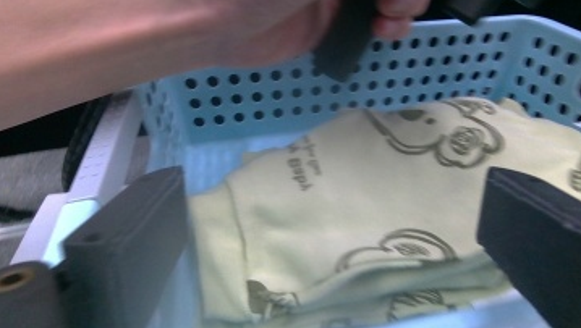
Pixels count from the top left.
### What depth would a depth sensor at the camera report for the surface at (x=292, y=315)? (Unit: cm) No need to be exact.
15

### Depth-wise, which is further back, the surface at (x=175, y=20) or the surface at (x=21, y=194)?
surface at (x=21, y=194)

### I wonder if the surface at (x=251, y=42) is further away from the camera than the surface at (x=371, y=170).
no

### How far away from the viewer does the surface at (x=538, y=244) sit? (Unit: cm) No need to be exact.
7

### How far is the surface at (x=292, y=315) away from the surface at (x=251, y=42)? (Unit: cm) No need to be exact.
12

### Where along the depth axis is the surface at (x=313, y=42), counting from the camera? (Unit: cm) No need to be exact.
18

